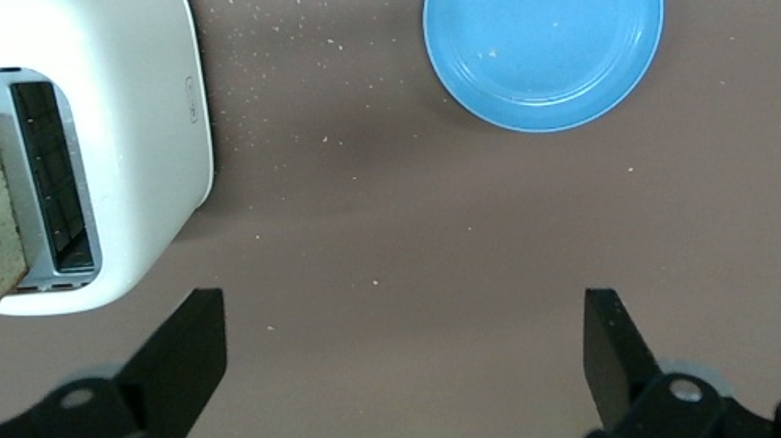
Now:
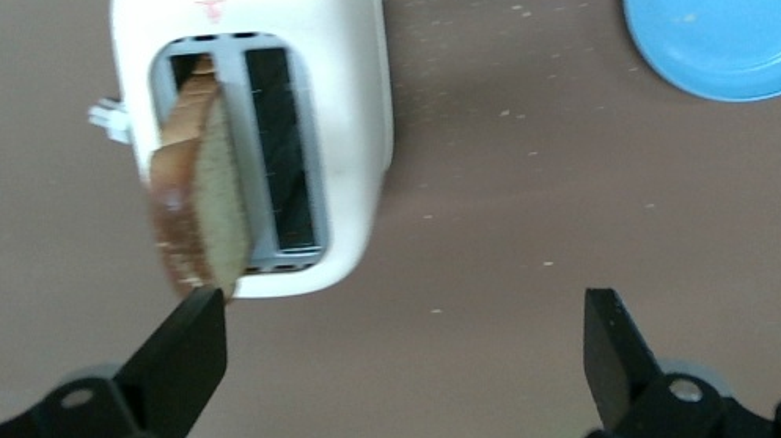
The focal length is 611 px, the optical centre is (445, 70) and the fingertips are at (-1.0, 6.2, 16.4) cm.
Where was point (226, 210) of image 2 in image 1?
out of view
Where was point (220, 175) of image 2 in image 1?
out of view
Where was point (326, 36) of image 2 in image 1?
[89, 73]
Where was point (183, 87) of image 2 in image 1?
out of view
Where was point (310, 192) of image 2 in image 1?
[84, 216]
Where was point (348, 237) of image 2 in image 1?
[120, 258]
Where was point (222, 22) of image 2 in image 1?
out of view
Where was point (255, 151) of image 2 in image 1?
[29, 177]
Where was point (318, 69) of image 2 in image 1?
[80, 103]
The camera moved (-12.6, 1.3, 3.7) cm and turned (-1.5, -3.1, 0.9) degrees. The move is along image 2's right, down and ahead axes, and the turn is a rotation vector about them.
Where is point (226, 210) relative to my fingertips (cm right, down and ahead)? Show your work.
Same point in image 1: out of view, so can't triangulate
Depth: about 32.7 cm
Right of the camera = (x - centre x) * depth / focal length = (226 - 445) * 32.7 / 611 = -11.7 cm
Down from the camera = (y - centre y) * depth / focal length = (210 - 70) * 32.7 / 611 = 7.5 cm
Offset = (right, down, depth) - fingertips = (-11.7, 7.5, 32.7) - (-1.0, 6.2, 16.4) = (-10.7, 1.3, 16.3) cm
Between the fingers? no
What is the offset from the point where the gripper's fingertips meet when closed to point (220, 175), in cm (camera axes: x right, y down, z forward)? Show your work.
Same point in image 1: out of view, so can't triangulate
Depth: about 32.2 cm
Right of the camera = (x - centre x) * depth / focal length = (220 - 445) * 32.2 / 611 = -11.9 cm
Down from the camera = (y - centre y) * depth / focal length = (175 - 70) * 32.2 / 611 = 5.5 cm
Offset = (right, down, depth) - fingertips = (-11.9, 5.5, 32.2) - (-1.0, 6.2, 16.4) = (-10.9, -0.7, 15.8) cm
Between the fingers? no
